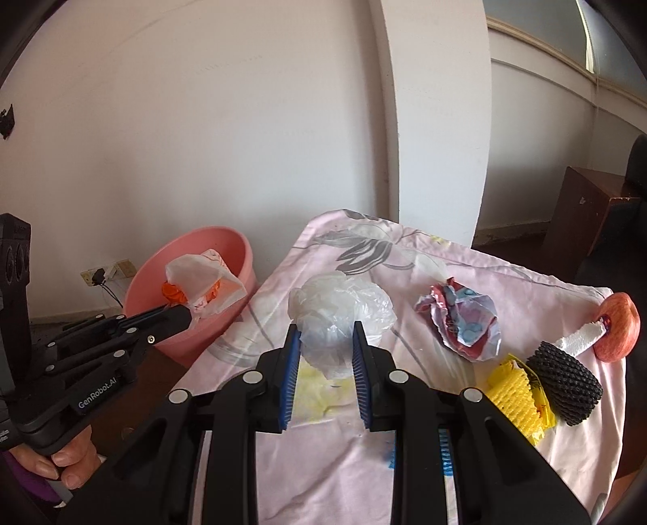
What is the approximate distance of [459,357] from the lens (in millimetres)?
208

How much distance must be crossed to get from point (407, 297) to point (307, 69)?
22.28 inches

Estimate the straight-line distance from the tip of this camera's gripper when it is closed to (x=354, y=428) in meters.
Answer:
0.115

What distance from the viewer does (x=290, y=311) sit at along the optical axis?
130 mm

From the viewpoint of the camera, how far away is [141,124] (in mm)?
475

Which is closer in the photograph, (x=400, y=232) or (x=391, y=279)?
(x=391, y=279)

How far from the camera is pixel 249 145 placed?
585mm

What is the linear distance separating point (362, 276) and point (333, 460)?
215 millimetres

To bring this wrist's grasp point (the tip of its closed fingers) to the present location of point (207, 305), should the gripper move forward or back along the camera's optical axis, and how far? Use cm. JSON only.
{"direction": "forward", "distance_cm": 2.5}

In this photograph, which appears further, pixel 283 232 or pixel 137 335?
pixel 283 232

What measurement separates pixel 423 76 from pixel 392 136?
181 mm

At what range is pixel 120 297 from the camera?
2.927 feet

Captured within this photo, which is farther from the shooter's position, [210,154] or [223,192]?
[223,192]

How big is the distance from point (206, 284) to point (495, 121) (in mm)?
1032

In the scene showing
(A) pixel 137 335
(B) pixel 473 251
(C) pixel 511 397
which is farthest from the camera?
(B) pixel 473 251

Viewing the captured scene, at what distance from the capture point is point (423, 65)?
1.232 ft

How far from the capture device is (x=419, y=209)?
2.068 feet

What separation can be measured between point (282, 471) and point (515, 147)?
1.189 metres

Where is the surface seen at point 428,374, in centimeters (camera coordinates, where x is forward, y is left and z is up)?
(20.3, -9.6, -10.1)

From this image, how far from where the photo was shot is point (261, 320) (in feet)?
0.889

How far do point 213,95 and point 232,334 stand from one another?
0.585 meters

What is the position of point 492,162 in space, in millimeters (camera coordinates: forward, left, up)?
(765, -667, 417)

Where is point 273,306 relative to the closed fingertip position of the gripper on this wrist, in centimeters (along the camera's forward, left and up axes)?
(15.6, 6.3, -1.1)

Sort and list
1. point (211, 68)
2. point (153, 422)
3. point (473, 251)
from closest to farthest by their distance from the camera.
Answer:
1. point (153, 422)
2. point (473, 251)
3. point (211, 68)

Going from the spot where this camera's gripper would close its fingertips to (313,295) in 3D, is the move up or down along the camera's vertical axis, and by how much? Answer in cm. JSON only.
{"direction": "up", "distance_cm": 2.2}

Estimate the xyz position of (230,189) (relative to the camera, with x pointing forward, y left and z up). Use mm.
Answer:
(662, 277, 223)

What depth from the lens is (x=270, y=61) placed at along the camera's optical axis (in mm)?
439
